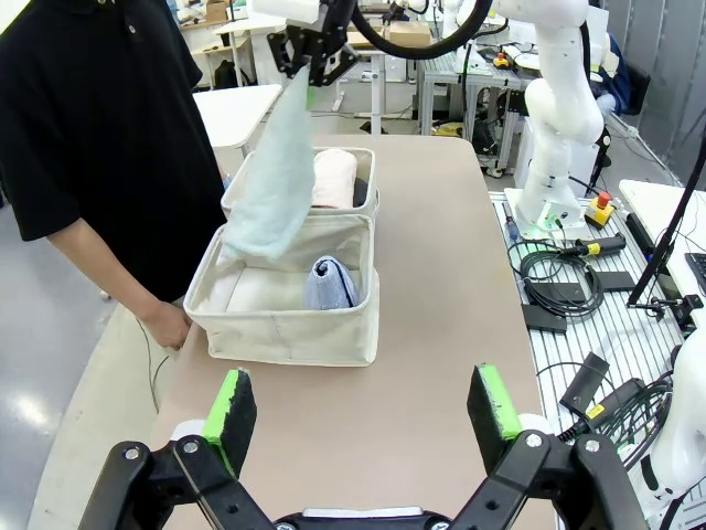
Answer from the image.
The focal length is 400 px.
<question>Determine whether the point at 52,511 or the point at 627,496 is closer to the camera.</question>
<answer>The closer one is the point at 627,496.</answer>
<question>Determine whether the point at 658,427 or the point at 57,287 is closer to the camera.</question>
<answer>The closer one is the point at 658,427.</answer>
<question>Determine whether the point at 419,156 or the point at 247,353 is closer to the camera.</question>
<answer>The closer one is the point at 247,353.</answer>
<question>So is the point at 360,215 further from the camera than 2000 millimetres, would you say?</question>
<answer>no</answer>
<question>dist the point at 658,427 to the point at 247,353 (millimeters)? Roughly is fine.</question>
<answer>I get 639 millimetres.</answer>
